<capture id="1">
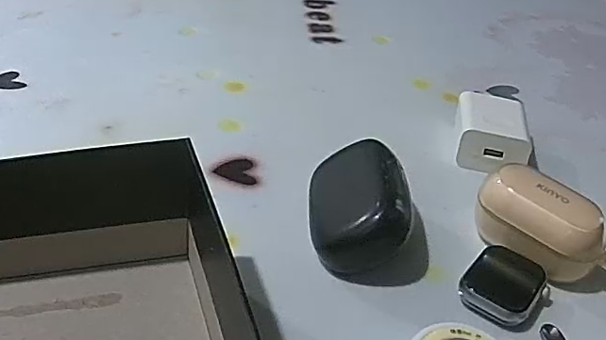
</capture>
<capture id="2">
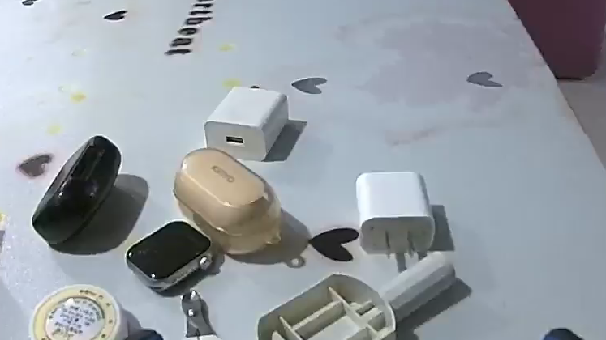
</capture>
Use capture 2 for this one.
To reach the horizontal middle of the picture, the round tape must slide right.
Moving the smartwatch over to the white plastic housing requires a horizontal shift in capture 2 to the right.
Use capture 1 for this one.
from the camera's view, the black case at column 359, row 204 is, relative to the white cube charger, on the left.
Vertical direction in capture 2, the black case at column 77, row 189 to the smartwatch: down.
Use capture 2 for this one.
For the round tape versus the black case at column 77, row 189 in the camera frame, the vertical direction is down.
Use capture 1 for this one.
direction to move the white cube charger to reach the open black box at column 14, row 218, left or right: left
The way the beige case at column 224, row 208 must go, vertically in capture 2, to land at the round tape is down.
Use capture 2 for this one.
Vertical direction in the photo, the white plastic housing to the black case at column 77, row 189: up.
